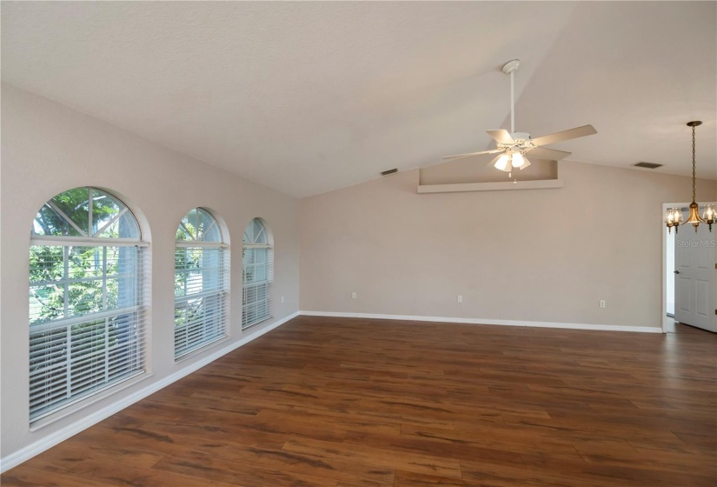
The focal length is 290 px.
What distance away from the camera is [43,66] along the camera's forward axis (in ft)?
5.59

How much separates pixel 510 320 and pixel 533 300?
1.75 feet

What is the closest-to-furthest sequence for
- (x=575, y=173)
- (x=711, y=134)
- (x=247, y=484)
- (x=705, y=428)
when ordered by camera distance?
(x=247, y=484), (x=705, y=428), (x=711, y=134), (x=575, y=173)

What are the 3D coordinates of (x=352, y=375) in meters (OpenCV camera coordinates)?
(-0.07, 1.46, 3.22)

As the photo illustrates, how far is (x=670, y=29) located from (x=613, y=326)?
4.62 metres

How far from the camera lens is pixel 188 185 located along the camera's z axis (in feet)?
10.6

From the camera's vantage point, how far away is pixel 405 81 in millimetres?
2531

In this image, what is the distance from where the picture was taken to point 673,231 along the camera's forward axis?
572 centimetres

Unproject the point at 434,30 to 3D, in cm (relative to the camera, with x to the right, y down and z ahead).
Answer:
(52, -145, 198)

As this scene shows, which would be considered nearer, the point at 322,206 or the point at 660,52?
the point at 660,52

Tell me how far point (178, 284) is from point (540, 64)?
4259 millimetres

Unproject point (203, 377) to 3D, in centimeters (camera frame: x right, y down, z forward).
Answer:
(-169, 147, 316)

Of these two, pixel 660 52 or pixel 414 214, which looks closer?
pixel 660 52

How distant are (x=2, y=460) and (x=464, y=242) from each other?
575cm

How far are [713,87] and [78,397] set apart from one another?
19.7ft

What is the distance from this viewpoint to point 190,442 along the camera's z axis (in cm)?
209

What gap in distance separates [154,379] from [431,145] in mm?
4508

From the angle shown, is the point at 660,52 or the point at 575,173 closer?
the point at 660,52

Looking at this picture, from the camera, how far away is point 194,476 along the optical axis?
1779mm

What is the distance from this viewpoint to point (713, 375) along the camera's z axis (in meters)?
3.21

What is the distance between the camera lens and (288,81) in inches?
87.7

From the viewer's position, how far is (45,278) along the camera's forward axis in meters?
2.09

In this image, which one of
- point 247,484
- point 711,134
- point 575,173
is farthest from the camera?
point 575,173
